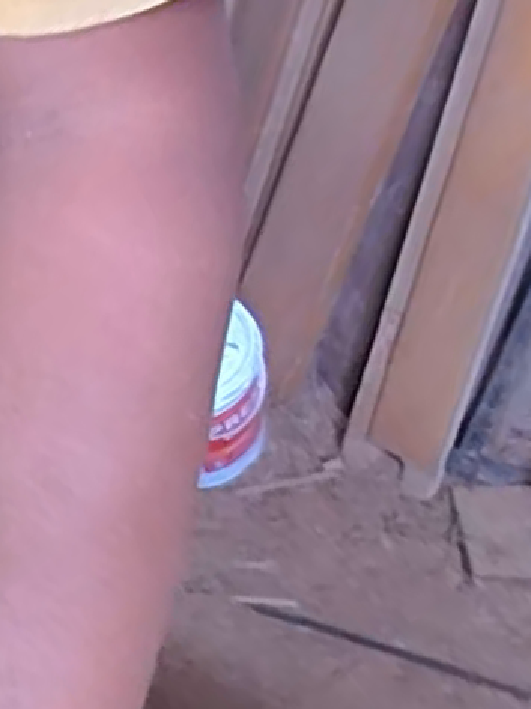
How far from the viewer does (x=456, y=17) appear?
46.04 inches

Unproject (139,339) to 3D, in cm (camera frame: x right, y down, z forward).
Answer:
(-3.5, -0.4, 27.7)

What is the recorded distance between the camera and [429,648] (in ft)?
3.67

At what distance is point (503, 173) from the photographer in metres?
1.18

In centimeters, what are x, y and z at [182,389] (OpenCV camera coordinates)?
(-2.3, 1.0, 28.4)

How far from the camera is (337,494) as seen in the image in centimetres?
125.2

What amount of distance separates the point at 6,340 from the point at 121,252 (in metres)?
0.04

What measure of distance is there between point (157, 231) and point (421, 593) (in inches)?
37.77

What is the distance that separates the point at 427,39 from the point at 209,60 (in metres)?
0.96

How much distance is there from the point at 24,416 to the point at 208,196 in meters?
0.08

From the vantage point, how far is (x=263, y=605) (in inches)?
46.05

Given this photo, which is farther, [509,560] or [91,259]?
[509,560]

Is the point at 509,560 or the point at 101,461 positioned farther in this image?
the point at 509,560

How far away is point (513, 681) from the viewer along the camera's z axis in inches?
42.95

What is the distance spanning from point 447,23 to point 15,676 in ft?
3.48

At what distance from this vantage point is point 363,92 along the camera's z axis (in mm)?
1277

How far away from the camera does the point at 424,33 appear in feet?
3.92

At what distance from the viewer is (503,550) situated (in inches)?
46.29

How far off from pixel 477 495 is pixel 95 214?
1.03 meters

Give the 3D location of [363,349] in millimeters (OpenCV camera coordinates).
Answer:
(132, -6, 1334)
